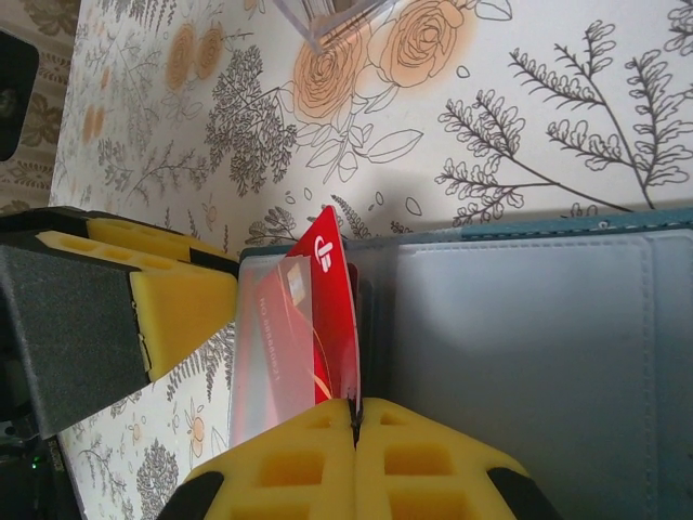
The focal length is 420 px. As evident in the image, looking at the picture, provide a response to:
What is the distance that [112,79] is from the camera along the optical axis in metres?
0.359

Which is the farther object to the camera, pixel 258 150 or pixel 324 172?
pixel 258 150

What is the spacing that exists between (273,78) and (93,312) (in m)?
0.113

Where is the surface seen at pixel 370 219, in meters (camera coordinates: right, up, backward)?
(0.006, 0.012, -0.128)

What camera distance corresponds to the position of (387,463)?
68 millimetres

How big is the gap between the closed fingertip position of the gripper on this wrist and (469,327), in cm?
3.5

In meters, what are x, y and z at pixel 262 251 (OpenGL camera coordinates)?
(-0.034, 0.003, -0.165)

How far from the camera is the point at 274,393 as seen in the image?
0.131 m

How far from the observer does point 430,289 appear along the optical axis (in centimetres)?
11.1

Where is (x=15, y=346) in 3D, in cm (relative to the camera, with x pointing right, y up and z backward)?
(-9.5, -2.5, -11.9)

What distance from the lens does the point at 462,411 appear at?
101 mm

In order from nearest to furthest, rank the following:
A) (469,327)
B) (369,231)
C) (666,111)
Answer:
(666,111) → (469,327) → (369,231)

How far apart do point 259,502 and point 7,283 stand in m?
0.102

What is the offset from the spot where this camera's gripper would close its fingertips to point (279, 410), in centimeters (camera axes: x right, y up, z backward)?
(-2.2, -1.0, -3.5)

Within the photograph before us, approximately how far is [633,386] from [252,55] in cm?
18.7

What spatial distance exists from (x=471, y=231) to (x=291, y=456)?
0.065 meters

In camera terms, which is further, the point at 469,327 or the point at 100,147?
the point at 100,147

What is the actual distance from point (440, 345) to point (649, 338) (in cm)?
4.5

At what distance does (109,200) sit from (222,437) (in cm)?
23.6

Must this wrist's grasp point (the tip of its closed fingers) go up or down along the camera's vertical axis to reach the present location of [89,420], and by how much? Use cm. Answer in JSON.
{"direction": "down", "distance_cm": 8.6}

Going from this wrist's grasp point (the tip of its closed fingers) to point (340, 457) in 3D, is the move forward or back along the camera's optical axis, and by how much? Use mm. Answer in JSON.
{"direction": "back", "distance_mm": 27}

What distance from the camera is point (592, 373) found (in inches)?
3.23

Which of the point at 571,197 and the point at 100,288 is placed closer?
the point at 571,197

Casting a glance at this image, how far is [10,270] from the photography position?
11.3 cm

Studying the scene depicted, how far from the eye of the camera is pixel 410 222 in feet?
0.384

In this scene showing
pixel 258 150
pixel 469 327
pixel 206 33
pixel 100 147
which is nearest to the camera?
pixel 469 327

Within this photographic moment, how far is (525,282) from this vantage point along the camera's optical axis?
0.093 metres
